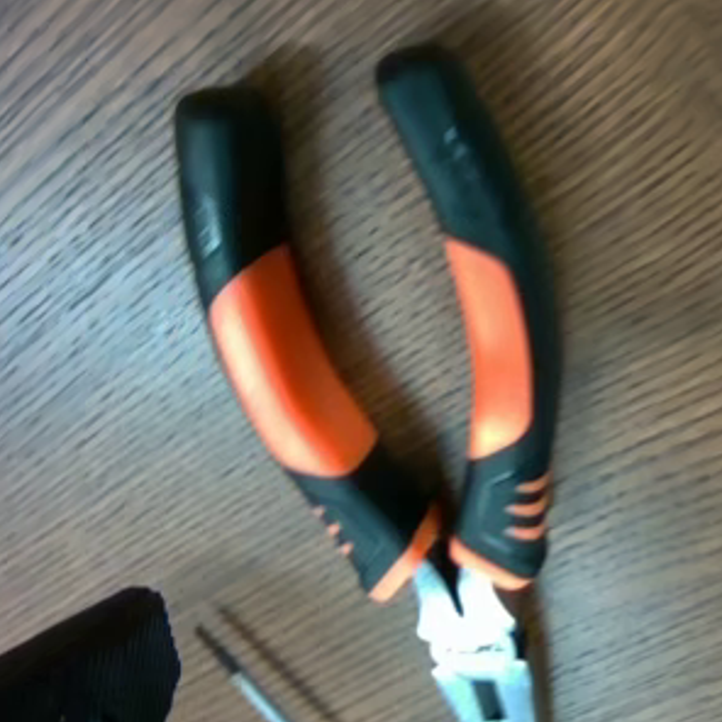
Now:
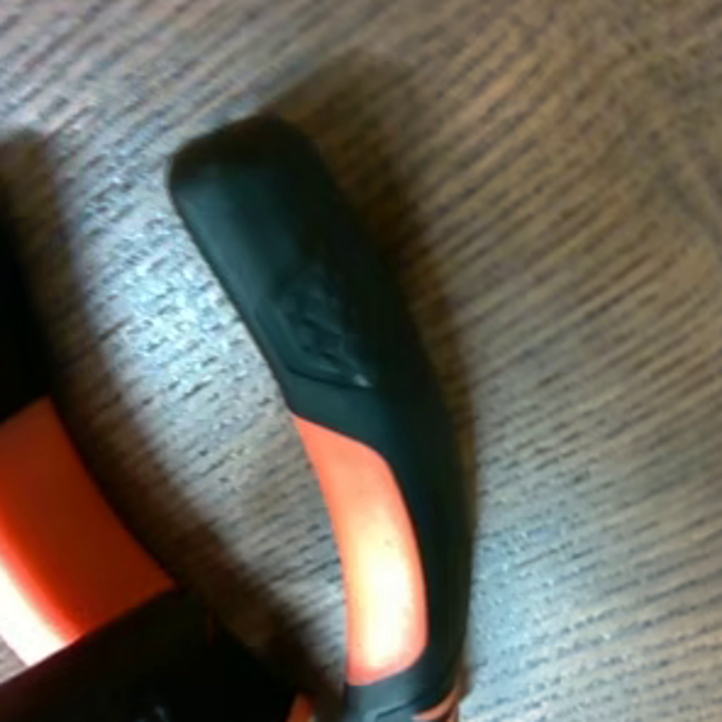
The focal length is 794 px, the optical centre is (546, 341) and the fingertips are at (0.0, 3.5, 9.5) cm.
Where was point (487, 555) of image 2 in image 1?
[572, 382]
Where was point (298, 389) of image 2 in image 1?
[450, 217]
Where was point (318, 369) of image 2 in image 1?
[464, 205]
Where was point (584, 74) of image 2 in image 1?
[642, 13]
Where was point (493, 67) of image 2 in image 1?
[582, 10]
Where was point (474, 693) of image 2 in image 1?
[558, 505]
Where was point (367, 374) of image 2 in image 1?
[495, 211]
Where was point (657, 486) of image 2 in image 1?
[697, 325]
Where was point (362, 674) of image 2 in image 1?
[480, 449]
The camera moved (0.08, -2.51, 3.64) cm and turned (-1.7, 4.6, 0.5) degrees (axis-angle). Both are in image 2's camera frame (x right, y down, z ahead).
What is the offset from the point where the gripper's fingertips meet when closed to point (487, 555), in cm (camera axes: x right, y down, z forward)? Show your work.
Same point in image 1: (572, 382)
Lens distortion: small
Corrected for the turn = (572, 382) rotated by (1.7, -4.6, -0.5) degrees = (508, 358)
Parallax in y = 358 − 555 = -197 px
Pixels from centre = 358 − 341 = 17 px
Depth = (focal length × move down − pixels from centre × move ahead) ÷ parallax = (794 × (-2.51) − 17 × 3.64) ÷ (-197) = (-1992.94 − 61.88) ÷ (-197) = -2054.82 ÷ (-197) = 10.4 cm
Right of the camera = (x − centre x) × depth ÷ focal length = (487 − 546) × 10.4 ÷ 794 = -0.8 cm
Down from the camera = (y − centre y) × depth ÷ focal length = (555 − 341) × 10.4 ÷ 794 = 2.8 cm
From the fingertips = (right, down, depth) − fingertips = (-0.8, 2.8, 10.4) − (0.0, 3.5, 9.5) = (-0.8, -0.7, 0.9) cm
Would closing now pinch that exact spot? maybe
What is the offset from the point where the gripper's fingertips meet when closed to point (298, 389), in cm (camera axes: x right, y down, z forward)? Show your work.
Same point in image 1: (450, 217)
Lens distortion: small
Corrected for the turn = (450, 217) rotated by (1.7, -4.6, -0.5) degrees = (383, 192)
Parallax in y = 192 − 389 = -197 px
Pixels from centre = 192 − 341 = -149 px
Depth = (focal length × move down − pixels from centre × move ahead) ÷ parallax = (794 × (-2.51) − (-149) × 3.64) ÷ (-197) = (-1992.94 − (-542.36)) ÷ (-197) = -1450.58 ÷ (-197) = 7.4 cm
Right of the camera = (x − centre x) × depth ÷ focal length = (298 − 546) × 7.4 ÷ 794 = -2.3 cm
Down from the camera = (y − centre y) × depth ÷ focal length = (389 − 341) × 7.4 ÷ 794 = 0.4 cm
From the fingertips = (right, down, depth) − fingertips = (-2.3, 0.4, 7.4) − (0.0, 3.5, 9.5) = (-2.3, -3.1, -2.1) cm
Would closing now pinch that exact spot? no
